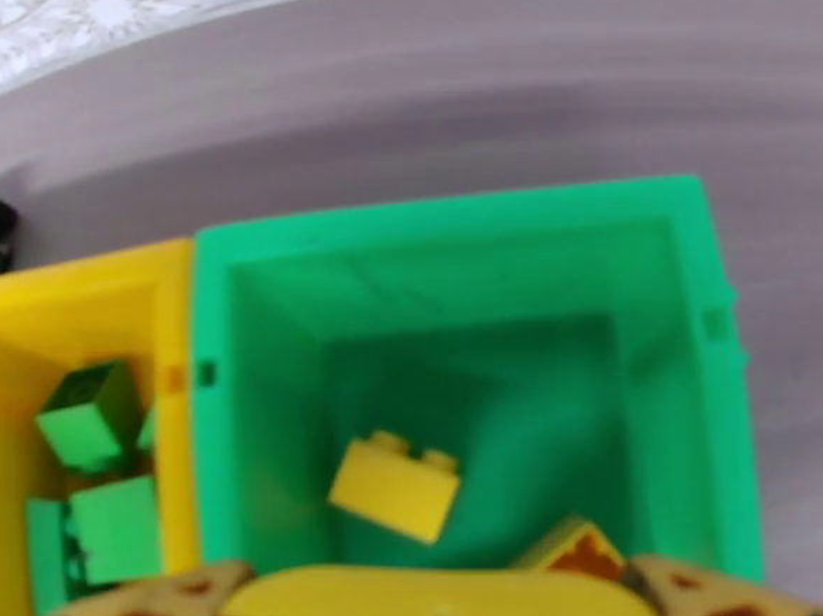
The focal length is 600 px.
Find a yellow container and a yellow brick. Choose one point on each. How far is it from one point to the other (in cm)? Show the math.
Yellow container: pixel (6, 336), depth ≈ 16.4 cm
Yellow brick: pixel (383, 486), depth ≈ 15.4 cm
Difference in the image plane ≈ 14.3 cm
Depth difference = 16.4 - 15.4 = 1.0 cm
Total distance = √(difference in the image plane² + depth difference²) = √(14.3² + 1.0²) = 14.3 cm
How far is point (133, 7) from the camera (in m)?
0.270
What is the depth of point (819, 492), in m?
0.169
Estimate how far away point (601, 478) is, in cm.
17.8
